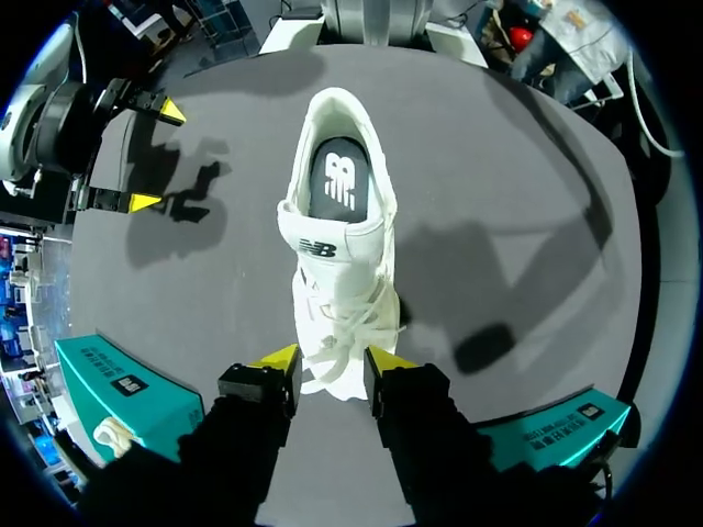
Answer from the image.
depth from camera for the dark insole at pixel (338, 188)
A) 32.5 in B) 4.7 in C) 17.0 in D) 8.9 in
D)

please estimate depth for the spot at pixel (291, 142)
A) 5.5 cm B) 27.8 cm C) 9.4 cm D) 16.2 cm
B)

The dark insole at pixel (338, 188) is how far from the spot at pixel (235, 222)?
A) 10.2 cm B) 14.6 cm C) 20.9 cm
B)

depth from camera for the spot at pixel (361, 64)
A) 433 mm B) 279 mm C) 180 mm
B)

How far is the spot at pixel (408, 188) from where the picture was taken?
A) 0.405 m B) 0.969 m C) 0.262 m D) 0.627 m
C)

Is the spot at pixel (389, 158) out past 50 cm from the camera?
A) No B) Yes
A)

